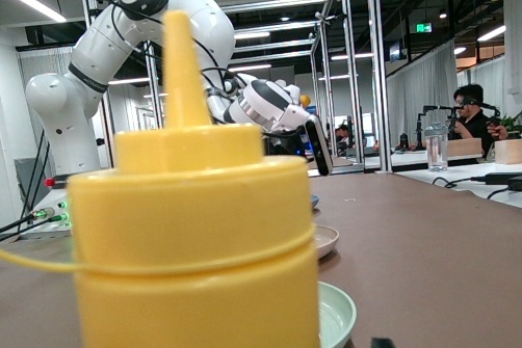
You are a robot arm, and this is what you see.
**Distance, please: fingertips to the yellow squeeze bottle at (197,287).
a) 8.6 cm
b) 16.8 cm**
a

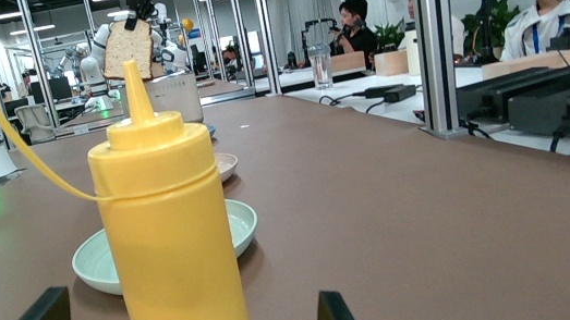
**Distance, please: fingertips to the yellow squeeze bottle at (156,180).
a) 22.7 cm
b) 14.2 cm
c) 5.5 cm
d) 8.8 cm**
c

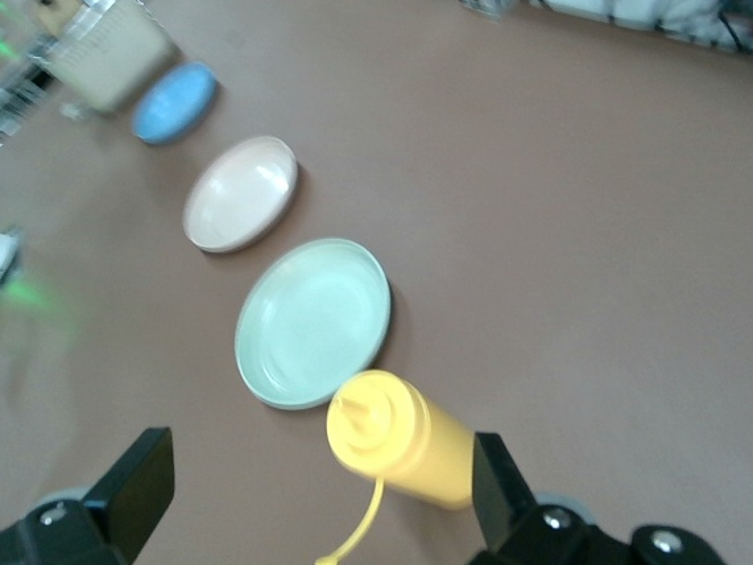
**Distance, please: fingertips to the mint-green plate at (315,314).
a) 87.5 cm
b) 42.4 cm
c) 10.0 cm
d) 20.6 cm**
b

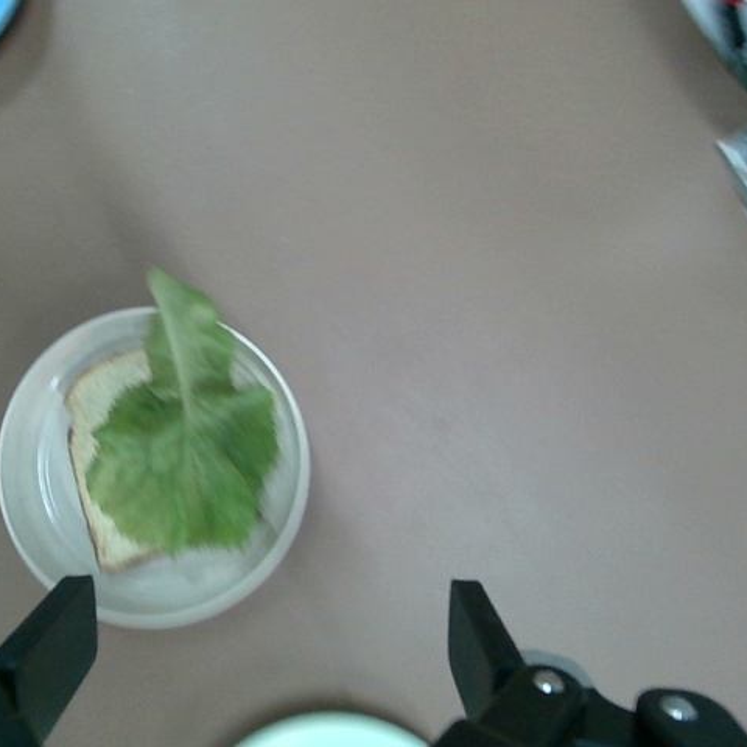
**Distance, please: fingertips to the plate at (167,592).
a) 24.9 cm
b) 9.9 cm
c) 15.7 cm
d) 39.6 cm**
a

